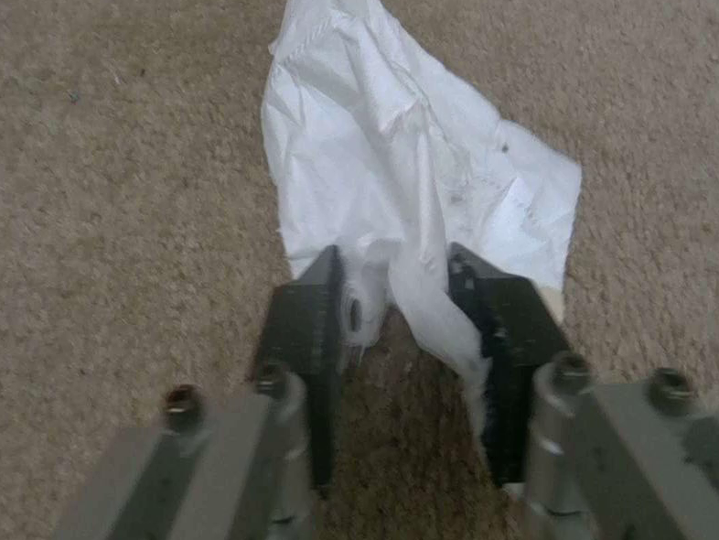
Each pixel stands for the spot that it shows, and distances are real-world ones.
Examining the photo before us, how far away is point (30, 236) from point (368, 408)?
106mm

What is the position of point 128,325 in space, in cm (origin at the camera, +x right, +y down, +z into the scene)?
(-6.6, 1.2, 12.5)

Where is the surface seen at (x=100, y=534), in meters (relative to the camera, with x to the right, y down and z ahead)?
(-0.036, 0.028, 0.061)

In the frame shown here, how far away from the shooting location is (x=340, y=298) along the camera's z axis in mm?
112

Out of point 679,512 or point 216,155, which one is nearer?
point 679,512

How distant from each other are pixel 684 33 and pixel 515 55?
0.066m

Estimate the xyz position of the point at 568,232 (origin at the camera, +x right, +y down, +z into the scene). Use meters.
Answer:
(0.063, -0.009, 0.134)

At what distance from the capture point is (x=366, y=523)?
0.124m

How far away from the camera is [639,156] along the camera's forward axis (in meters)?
0.151

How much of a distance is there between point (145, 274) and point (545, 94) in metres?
0.139

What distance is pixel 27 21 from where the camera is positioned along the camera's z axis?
149 mm

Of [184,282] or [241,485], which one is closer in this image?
[241,485]

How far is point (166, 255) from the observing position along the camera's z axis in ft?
0.433

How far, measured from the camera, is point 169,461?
74 mm

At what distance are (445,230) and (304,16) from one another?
64 mm

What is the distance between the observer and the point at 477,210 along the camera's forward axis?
127 mm

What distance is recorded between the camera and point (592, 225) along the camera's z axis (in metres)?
0.144

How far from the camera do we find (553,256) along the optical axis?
129 millimetres

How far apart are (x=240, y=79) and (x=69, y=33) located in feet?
0.193

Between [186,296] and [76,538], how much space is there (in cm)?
7.3
